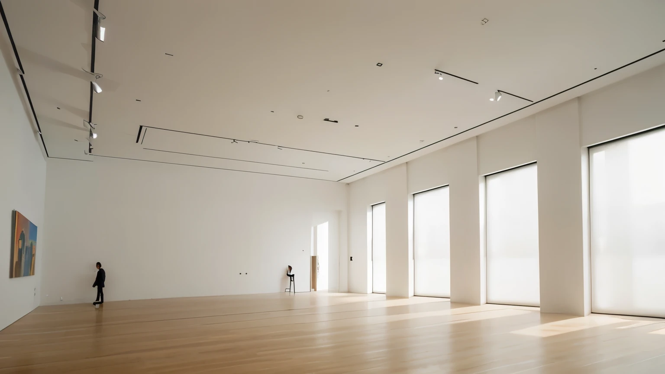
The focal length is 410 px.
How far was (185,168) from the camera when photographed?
583 inches

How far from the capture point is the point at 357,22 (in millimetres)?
5676

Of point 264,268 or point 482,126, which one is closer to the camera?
point 482,126

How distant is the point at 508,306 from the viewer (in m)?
10.2

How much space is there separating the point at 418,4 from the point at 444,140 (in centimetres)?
662

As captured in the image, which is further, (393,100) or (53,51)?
(393,100)

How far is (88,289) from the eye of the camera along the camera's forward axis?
1276 centimetres

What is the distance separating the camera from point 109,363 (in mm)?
4668

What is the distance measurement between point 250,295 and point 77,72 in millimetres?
9293

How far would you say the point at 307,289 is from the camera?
16.4 metres

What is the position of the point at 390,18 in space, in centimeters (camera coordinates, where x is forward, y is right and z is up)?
(560, 79, 230)

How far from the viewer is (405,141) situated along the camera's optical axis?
11.6 metres

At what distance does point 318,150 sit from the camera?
12.5 meters

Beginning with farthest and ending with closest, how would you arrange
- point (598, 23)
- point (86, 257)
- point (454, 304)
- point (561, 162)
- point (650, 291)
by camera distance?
point (86, 257) → point (454, 304) → point (561, 162) → point (650, 291) → point (598, 23)

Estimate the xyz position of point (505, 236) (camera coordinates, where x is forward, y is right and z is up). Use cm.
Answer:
(1070, 449, -129)

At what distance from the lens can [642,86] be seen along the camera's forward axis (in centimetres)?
766

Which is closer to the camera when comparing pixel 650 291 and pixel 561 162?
pixel 650 291

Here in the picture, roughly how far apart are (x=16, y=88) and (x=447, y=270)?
1142 centimetres

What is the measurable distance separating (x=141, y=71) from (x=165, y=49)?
103 centimetres

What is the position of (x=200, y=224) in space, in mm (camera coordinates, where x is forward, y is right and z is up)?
(14773, -4753, -1346)

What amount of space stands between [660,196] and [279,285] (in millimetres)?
12118

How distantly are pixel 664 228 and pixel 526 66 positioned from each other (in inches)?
155

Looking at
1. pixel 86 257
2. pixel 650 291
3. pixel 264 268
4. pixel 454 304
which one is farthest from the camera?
pixel 264 268
